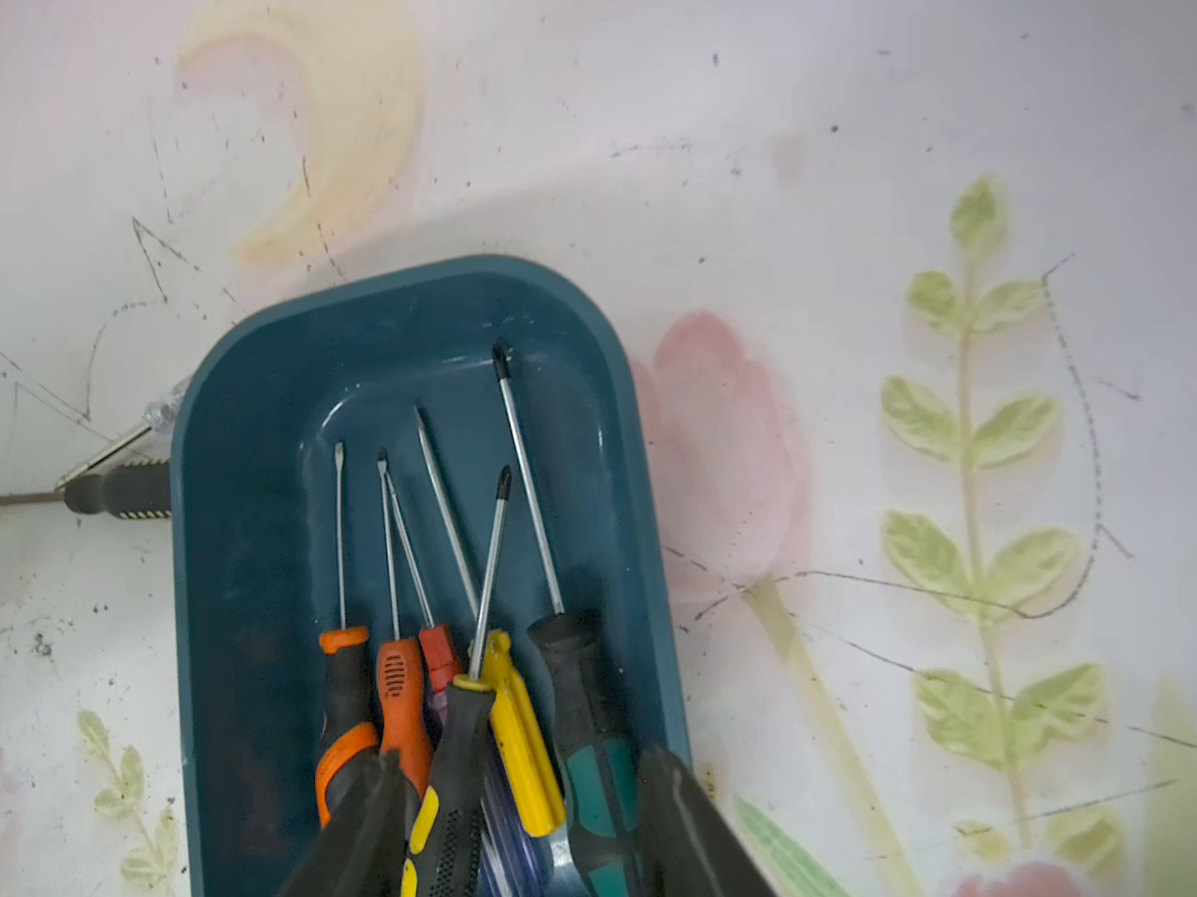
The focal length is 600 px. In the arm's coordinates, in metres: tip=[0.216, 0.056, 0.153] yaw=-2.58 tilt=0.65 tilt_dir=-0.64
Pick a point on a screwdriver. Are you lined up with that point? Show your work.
Screwdriver: at (590, 734)
Where the gripper would land if it went straight down: (618, 643)
Error right in the image ≈ -0.006 m
Error up in the image ≈ -0.025 m
Image right, in the arm's axes = (cos(yaw), sin(yaw)) = (cos(-2.58), sin(-2.58)) = (-0.846, -0.533)
Image up, in the arm's axes = (-sin(yaw), cos(yaw)) = (0.533, -0.846)
Move = error right × image right + error up × image up = -0.006 × (-0.846, -0.533) + (-0.025) × (0.533, -0.846) = (-0.008, 0.024) m
New position = tip + move = (0.216, 0.056) + (-0.008, 0.024) = (0.208, 0.080) m
Length of the move = √((-0.008)² + 0.024²) = 0.025 m
Lined up (within 0.02 m)? 0.025 ≥ 0.02, so no
